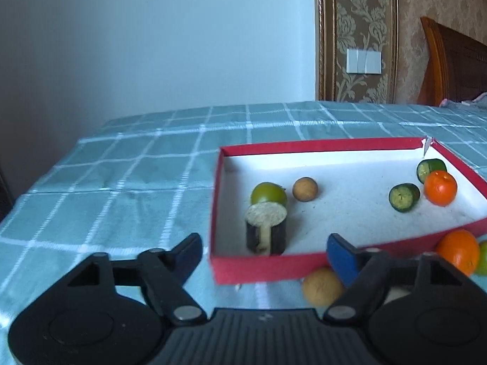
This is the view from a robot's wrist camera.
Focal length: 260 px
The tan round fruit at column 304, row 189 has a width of 2.7 cm.
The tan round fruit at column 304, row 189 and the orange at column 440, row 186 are 15.7 cm apart.
